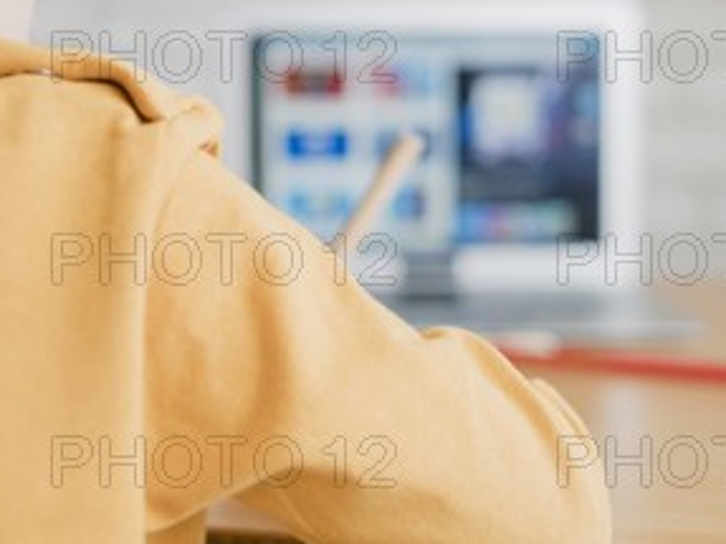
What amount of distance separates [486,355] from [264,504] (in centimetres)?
12

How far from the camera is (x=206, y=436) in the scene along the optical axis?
1.62ft

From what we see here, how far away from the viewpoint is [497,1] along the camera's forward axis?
129 cm

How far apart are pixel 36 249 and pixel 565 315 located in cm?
81

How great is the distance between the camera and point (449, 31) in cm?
130

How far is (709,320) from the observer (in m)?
1.33

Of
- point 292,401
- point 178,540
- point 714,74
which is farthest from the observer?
point 714,74

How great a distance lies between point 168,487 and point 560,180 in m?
0.88

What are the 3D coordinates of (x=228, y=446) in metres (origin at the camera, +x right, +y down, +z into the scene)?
(-0.05, 0.06, 0.49)

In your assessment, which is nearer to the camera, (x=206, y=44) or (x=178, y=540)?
(x=178, y=540)

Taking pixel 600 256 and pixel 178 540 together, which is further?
pixel 600 256

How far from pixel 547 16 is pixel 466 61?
90 mm

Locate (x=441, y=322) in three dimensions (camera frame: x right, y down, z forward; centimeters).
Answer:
(7, 4, 118)

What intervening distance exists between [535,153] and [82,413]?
905mm

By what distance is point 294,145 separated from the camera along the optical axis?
133 cm

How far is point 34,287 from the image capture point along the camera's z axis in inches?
18.7

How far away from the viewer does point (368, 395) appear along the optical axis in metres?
0.49

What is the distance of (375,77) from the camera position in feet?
4.32

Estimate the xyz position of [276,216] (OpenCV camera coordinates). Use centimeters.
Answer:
(-3, -2, 49)

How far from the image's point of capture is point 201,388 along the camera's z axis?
0.48 m

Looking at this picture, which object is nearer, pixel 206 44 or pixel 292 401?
pixel 292 401

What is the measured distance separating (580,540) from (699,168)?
115cm

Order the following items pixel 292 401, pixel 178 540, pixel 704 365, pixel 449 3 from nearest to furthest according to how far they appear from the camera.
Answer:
1. pixel 292 401
2. pixel 178 540
3. pixel 704 365
4. pixel 449 3
